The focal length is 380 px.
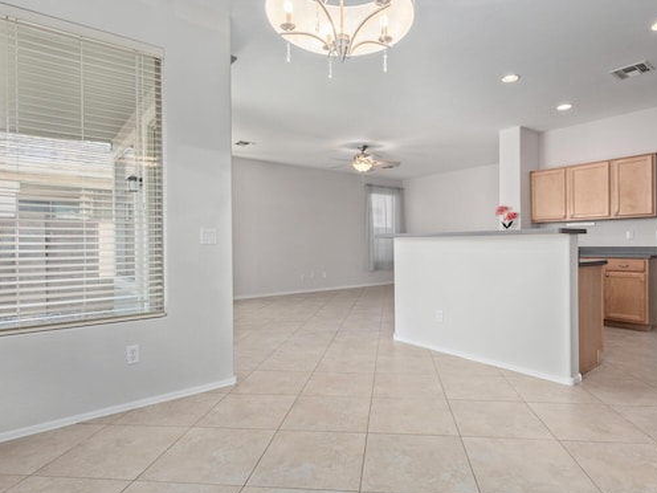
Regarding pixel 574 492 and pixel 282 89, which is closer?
pixel 574 492

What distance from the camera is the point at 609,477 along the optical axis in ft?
5.16

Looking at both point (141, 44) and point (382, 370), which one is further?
point (382, 370)

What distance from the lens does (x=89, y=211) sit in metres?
2.46

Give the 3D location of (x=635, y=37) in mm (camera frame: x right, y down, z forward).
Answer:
(2470, -1677, 2895)

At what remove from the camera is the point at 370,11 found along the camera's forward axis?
2.34 meters

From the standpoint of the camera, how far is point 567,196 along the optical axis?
498 centimetres

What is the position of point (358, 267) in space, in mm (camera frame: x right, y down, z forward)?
(744, 494, 9073)

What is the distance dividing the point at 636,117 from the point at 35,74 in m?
6.02

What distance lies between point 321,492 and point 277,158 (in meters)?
6.58

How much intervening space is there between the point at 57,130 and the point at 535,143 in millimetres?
5664

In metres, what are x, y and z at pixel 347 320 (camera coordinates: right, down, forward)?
(0.28, 1.01, 5.20)

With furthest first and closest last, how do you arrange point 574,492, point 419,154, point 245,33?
point 419,154, point 245,33, point 574,492

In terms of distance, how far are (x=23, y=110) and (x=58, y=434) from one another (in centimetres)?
182

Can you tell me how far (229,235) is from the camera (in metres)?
2.91

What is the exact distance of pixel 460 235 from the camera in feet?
10.9

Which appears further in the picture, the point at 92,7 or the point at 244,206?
the point at 244,206

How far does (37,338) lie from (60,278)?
346 mm

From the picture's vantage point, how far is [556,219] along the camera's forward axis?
513 centimetres

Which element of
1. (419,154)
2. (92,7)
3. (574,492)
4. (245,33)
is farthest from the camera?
(419,154)

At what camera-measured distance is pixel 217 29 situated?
9.38 ft

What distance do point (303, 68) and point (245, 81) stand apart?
0.70 meters

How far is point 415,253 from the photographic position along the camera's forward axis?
390cm
